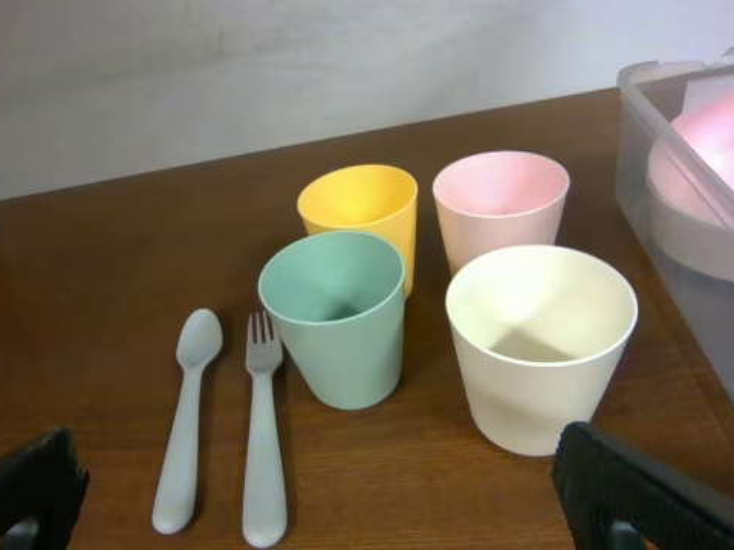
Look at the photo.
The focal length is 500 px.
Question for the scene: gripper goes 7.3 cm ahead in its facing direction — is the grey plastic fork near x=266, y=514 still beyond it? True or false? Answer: True.
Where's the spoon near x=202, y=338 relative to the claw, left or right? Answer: Left.
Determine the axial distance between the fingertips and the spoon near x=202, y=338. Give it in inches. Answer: Approx. 9.1 in.
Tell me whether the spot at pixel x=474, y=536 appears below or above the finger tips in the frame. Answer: Below.
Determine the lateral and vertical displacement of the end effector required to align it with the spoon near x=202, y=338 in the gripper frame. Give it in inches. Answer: Left: 3.4 in / down: 4.9 in.
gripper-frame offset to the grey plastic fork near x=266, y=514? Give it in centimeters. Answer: Left: 2.8 cm / down: 14.2 cm / forward: 9.8 cm.
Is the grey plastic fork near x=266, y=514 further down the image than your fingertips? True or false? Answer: True.
